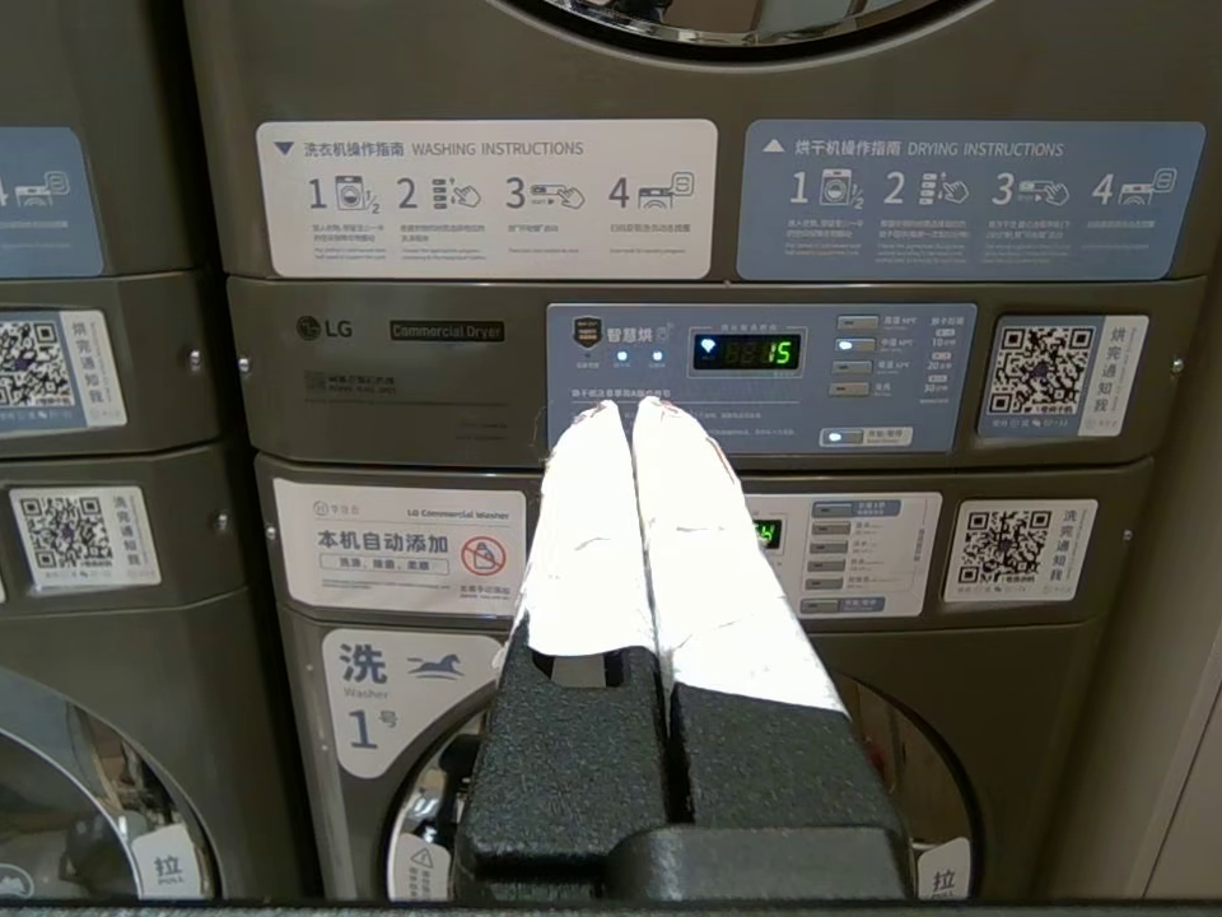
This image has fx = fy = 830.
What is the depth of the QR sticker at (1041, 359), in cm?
57.5
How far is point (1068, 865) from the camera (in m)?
0.82
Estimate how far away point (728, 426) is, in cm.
56.4
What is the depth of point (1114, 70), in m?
0.49
